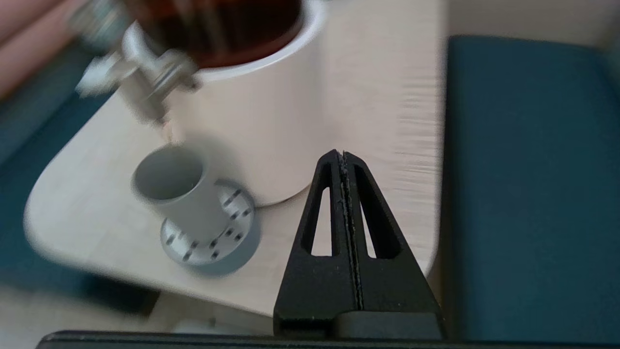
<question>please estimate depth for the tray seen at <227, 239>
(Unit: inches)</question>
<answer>It's 15.1 in away.</answer>
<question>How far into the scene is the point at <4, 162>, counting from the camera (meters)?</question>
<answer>Around 1.038 m.</answer>
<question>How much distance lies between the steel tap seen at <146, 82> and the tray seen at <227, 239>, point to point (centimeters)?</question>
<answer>It's about 20.6 cm.</answer>
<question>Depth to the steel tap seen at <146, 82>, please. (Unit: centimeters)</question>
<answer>Roughly 25.2 cm.</answer>
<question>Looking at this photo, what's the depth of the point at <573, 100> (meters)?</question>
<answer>0.907 m, roughly.</answer>
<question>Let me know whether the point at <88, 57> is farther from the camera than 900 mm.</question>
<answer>Yes</answer>
